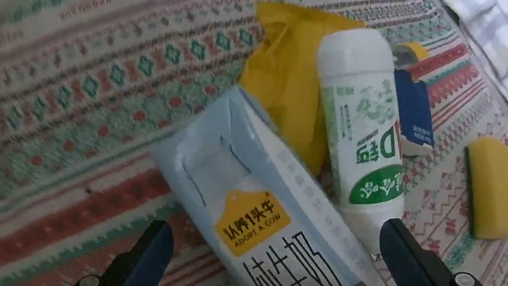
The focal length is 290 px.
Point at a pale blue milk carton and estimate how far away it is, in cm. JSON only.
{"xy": [258, 214], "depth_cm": 10.4}
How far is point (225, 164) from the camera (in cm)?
10.6
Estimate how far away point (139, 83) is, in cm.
14.5
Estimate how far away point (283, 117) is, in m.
0.140
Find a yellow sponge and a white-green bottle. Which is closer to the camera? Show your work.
Yellow sponge: pixel (494, 190), depth: about 18.1 cm
White-green bottle: pixel (362, 126), depth: about 12.0 cm
Compare the depths: 12.0 < 18.1
Closer: white-green bottle
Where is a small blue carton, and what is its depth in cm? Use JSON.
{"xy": [413, 112], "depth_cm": 17.7}
